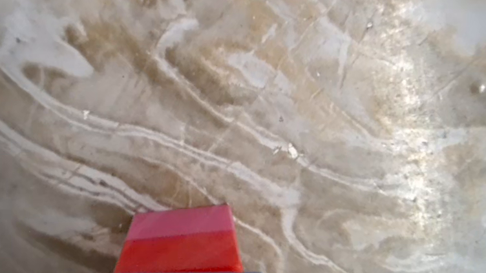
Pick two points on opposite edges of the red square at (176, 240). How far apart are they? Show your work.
Real size ≈ 3.1 cm
Edge pixels: (124, 243), (236, 238)
Apparent size = √((236 − 124)² + (243 − 238)²) = 112 px
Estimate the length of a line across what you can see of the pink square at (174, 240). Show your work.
Real size ≈ 3.1 cm
Edge pixels: (124, 243), (236, 238)
Apparent size = √((236 − 124)² + (243 − 238)²) = 112 px
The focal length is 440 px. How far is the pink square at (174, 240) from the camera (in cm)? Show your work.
Depth = focal length × real size / apparent size = 440 × 3.1 / 112 = 12.2 cm
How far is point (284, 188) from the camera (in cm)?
14.0
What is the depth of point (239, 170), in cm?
13.9
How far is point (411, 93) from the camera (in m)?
0.133
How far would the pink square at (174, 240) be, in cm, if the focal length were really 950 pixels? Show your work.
Depth = focal length × real size / apparent size = 950 × 3.1 / 112 = 26.3 cm
